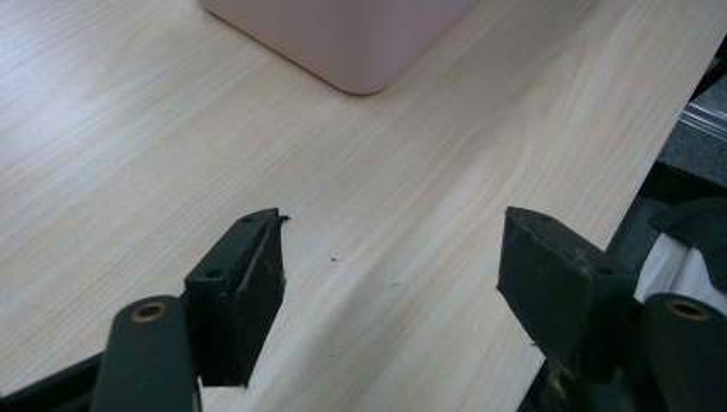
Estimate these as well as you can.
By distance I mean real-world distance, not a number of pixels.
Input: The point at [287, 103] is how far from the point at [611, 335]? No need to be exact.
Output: 170 millimetres
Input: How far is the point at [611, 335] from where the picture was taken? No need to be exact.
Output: 68 millimetres
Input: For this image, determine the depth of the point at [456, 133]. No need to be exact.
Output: 185 millimetres
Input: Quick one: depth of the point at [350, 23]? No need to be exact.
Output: 157 millimetres
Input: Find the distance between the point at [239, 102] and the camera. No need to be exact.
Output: 194 millimetres
